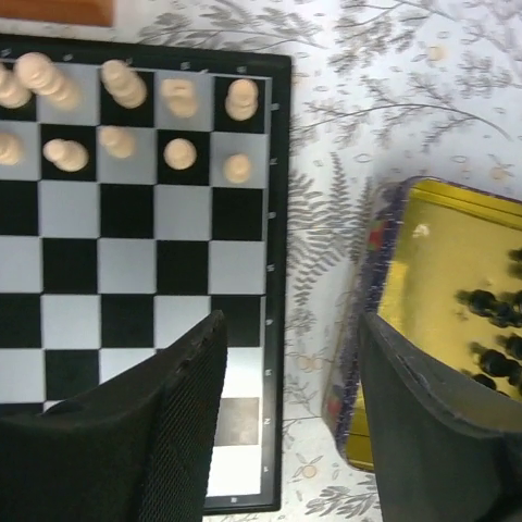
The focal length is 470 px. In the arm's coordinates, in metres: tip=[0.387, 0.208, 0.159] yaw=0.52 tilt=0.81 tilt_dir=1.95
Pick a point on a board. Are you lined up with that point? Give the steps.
Board: at (24, 272)
Where the gripper would land, going straight down: (263, 280)
Gap right in the image ≈ -0.135 m
Gap up in the image ≈ 0.008 m
Image right, in the arm's axes = (cos(yaw), sin(yaw)) = (cos(0.52), sin(0.52)) = (0.868, 0.497)
Image up, in the arm's axes = (-sin(yaw), cos(yaw)) = (-0.497, 0.868)
Move = gap right × image right + gap up × image up = -0.135 × (0.868, 0.497) + 0.008 × (-0.497, 0.868) = (-0.121, -0.060) m
Target = tip + move = (0.387, 0.208) + (-0.121, -0.060) = (0.266, 0.148) m
Length of the move = √((-0.121)² + (-0.060)²) = 0.135 m
Lined up (within 0.02 m)? 0.135 ≥ 0.02, so no
